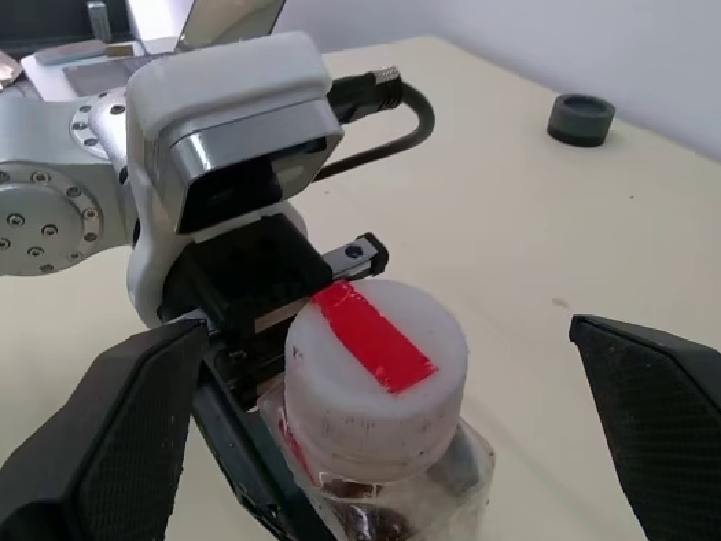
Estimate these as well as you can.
What's the distance from my viewpoint to the cap @ 375,359? [meters] Leave out the unit. -> 0.111
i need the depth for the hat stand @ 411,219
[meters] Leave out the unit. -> no hat stand in view
Which is further off, the point at 209,302 or the point at 323,422? -> point at 209,302
